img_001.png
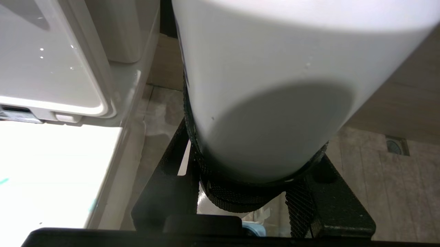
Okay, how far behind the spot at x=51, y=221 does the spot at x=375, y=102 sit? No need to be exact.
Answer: 517 mm
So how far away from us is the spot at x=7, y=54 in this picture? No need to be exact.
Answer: 189 mm
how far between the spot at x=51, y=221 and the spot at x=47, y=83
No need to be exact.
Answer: 149 mm
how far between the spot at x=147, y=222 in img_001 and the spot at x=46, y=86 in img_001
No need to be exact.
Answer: 226 mm
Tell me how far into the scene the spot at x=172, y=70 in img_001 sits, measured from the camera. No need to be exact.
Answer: 752 mm
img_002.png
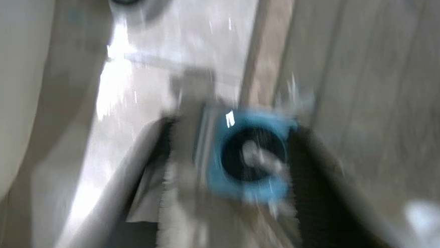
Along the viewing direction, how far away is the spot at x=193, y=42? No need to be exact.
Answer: 537 mm
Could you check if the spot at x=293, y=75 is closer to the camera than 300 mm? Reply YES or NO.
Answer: NO
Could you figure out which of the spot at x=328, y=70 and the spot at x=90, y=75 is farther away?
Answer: The spot at x=328, y=70
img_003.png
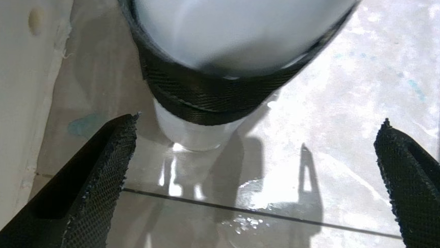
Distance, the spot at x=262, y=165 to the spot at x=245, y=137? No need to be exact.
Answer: 25 mm
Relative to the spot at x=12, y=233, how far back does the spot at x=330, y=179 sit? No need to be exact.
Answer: 186 mm
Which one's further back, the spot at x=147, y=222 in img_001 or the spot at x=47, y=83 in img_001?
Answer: The spot at x=47, y=83 in img_001
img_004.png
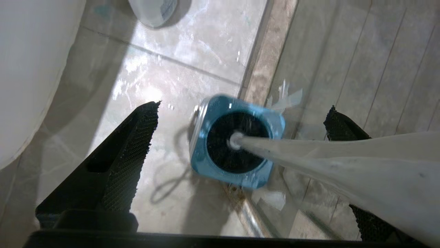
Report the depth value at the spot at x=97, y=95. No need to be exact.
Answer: 394 mm
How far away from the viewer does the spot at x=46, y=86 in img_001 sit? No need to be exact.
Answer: 220 mm
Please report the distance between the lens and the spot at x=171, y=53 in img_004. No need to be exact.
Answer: 417 mm
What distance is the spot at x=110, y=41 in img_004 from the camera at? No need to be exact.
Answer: 395 mm
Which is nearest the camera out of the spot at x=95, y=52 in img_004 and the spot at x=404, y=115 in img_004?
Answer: The spot at x=95, y=52 in img_004
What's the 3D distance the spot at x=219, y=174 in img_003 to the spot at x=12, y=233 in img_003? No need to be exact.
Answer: 180 mm
